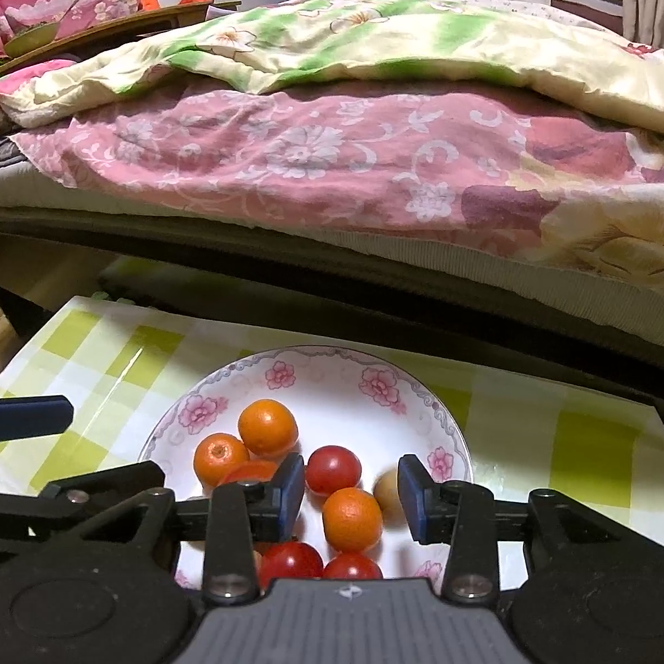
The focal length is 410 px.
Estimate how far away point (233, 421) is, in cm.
24.5
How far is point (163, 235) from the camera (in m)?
0.30
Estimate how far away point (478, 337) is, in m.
0.22
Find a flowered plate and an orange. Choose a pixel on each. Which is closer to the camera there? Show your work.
Flowered plate: pixel (345, 398), depth: about 24.6 cm
Orange: pixel (351, 512), depth: about 18.0 cm
Comparison: 18.0 < 24.6
Closer to the camera: orange
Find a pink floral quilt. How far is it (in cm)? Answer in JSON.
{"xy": [501, 171], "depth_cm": 16.5}
